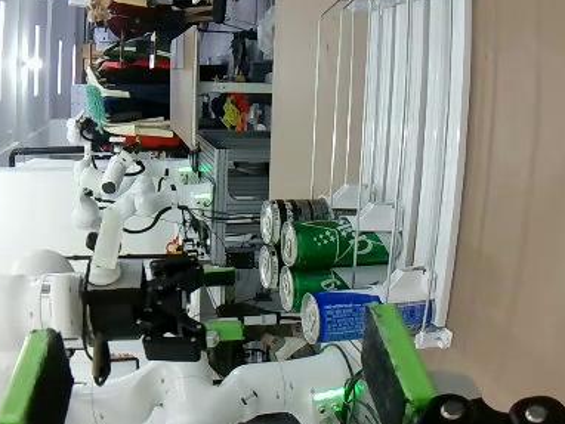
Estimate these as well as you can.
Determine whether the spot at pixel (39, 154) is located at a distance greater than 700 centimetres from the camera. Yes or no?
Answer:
No
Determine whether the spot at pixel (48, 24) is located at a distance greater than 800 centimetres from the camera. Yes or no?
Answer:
No
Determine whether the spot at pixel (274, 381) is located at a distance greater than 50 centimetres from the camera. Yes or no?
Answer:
Yes
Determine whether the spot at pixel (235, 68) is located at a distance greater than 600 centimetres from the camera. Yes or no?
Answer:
No
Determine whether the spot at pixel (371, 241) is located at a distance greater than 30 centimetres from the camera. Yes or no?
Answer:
Yes
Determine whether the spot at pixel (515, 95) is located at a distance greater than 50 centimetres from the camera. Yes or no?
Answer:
No
